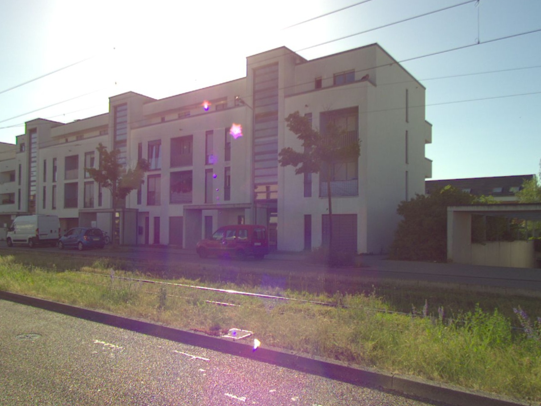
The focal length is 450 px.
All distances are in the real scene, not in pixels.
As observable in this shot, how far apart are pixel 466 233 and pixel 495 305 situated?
14635mm

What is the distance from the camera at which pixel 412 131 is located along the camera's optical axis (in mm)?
34091

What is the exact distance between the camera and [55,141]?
4827cm

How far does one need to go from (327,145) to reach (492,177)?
199 feet

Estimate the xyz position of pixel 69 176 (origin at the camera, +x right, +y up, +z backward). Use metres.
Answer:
(-20.32, 2.66, -43.20)

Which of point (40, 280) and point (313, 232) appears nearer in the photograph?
point (40, 280)

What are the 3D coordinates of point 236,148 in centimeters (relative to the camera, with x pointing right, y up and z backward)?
(-245, 373, -3165)

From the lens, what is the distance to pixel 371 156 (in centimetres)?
2709

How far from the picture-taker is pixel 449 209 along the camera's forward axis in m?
25.5

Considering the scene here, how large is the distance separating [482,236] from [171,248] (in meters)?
18.8

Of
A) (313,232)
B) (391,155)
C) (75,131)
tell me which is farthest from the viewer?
(75,131)

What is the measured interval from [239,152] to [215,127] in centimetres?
309

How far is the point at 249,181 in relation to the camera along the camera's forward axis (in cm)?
3080

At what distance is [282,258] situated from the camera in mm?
23359

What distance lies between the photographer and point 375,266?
1946 cm

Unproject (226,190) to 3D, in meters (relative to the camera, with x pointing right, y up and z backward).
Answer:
(-3.20, 0.88, -31.93)

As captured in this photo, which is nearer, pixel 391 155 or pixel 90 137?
pixel 391 155

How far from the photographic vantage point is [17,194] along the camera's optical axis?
48806mm

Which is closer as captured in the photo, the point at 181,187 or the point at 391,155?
the point at 391,155

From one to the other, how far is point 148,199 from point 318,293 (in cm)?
2876

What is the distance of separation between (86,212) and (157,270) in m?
23.5

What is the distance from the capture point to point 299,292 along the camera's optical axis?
10.6 m

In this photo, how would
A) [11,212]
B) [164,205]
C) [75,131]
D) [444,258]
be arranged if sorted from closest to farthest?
[444,258]
[164,205]
[75,131]
[11,212]
